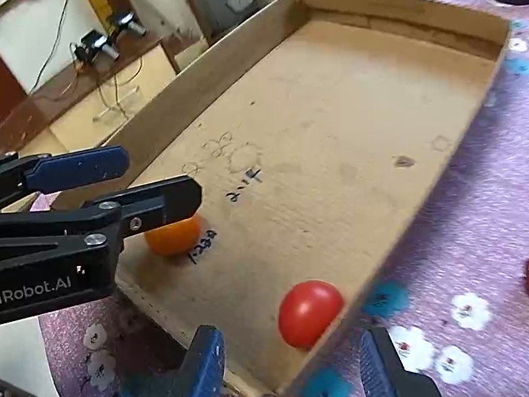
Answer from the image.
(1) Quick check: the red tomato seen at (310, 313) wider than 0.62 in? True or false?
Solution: true
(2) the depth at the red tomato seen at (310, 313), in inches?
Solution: ~7.2 in
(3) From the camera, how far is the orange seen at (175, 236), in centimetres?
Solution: ~23.5 cm
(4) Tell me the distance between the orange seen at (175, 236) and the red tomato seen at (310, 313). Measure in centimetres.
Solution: ~9.6 cm
